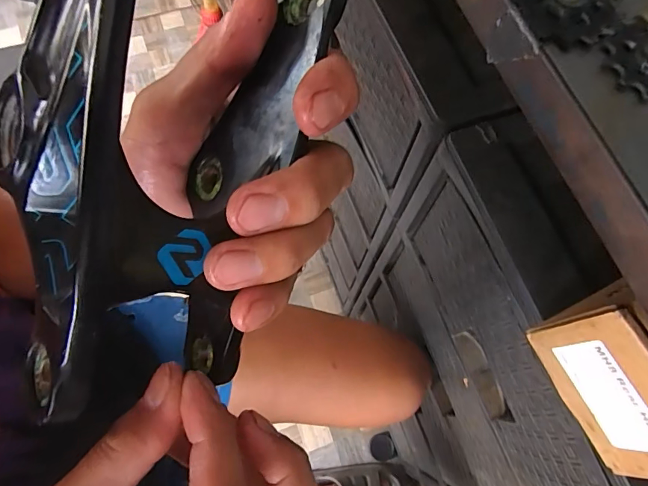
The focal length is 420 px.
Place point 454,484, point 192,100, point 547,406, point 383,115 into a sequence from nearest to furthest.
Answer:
point 192,100 < point 547,406 < point 383,115 < point 454,484

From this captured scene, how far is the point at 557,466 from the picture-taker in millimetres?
304

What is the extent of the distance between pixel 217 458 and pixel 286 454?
2.7cm

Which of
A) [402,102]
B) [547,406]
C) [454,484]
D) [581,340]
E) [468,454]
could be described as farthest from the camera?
[454,484]

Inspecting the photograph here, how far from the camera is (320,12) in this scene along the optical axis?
6.08 inches

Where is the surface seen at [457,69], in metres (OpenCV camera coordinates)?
(0.103, -0.134, 0.335)

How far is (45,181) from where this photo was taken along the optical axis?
0.407 ft

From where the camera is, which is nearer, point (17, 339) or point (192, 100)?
point (192, 100)

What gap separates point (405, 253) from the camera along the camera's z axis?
490mm

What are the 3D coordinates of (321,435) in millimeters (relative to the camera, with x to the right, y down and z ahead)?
(-5, 439, 942)

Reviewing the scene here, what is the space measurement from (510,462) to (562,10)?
36.8 centimetres

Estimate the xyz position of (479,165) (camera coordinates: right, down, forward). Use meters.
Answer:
(0.115, -0.057, 0.318)

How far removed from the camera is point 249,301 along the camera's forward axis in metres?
0.144

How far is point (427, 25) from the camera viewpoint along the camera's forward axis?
357 mm

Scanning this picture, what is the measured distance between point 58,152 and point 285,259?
0.073m

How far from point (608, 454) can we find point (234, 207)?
0.248 m

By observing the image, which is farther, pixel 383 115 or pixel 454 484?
pixel 454 484

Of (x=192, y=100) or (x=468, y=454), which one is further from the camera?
(x=468, y=454)

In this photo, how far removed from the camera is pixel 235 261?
139mm

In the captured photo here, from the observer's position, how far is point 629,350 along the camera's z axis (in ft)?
0.629

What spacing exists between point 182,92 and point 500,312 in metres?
0.269

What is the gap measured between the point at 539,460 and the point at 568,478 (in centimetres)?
3.6

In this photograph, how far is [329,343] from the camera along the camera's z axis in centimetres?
47.8
